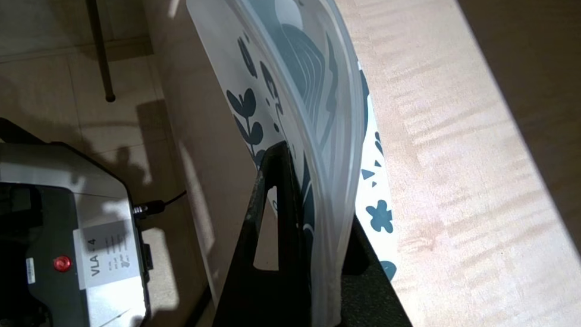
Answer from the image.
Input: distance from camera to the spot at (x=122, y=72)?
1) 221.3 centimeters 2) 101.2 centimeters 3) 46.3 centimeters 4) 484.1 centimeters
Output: 2) 101.2 centimeters
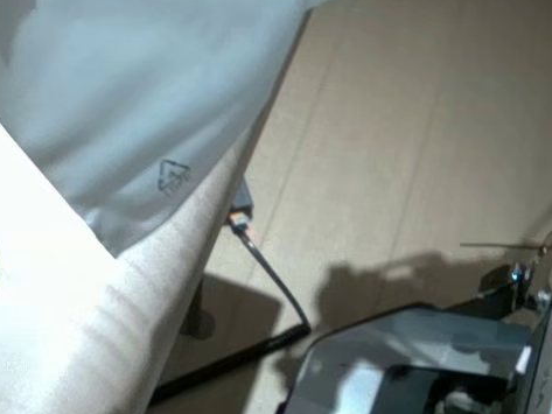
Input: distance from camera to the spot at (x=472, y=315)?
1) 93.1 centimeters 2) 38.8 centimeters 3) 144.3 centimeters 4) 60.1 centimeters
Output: 1) 93.1 centimeters
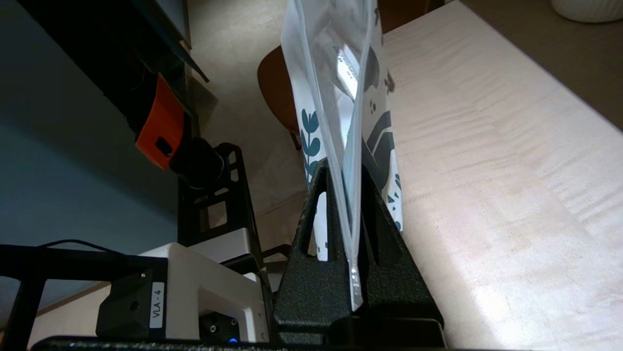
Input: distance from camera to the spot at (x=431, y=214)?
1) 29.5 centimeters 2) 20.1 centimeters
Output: 1) 29.5 centimeters
